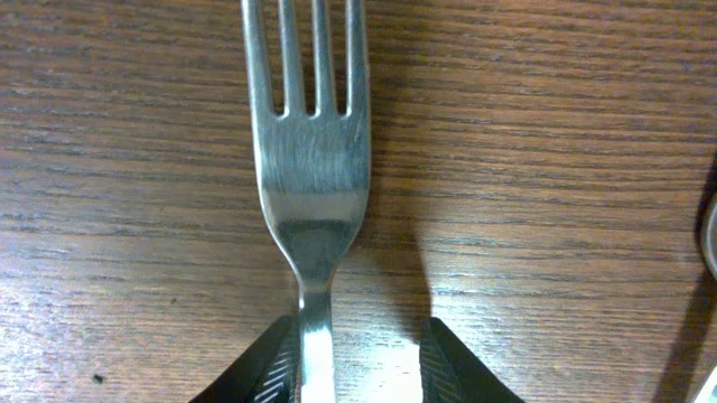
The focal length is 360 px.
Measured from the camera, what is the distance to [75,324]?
0.310ft

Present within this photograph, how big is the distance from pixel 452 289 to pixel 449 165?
0.033 meters

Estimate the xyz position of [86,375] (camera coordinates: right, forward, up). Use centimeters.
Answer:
(-7.4, 9.9, -4.8)

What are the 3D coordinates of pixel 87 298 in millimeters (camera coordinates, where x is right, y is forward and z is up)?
(-69, 93, -25)

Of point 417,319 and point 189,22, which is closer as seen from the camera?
point 189,22

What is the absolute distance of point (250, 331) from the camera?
97 millimetres

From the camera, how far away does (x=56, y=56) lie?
0.078 metres

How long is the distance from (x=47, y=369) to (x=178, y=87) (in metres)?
0.085

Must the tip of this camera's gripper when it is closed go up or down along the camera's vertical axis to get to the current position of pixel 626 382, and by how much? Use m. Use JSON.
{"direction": "down", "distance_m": 0.019}

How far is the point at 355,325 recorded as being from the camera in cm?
9.7

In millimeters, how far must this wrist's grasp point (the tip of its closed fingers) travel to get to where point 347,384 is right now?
19

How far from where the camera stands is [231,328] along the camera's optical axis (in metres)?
0.096

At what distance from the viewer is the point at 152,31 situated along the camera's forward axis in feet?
0.253

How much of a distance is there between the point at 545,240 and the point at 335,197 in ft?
0.181

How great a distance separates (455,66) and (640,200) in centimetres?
5.9

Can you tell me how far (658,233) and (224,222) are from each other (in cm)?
11.1

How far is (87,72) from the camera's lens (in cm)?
7.9

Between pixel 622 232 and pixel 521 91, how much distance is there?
4.7 cm

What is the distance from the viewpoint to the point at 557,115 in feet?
0.278

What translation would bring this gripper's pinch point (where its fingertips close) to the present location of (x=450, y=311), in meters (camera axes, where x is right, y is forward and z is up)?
(0.026, 0.003, 0.005)

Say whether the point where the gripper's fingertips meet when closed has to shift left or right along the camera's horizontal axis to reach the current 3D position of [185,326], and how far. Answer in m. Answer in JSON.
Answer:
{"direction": "left", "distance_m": 0.045}

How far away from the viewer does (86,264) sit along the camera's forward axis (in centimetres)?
9.0

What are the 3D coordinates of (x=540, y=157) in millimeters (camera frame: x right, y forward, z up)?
(45, 87, 10)
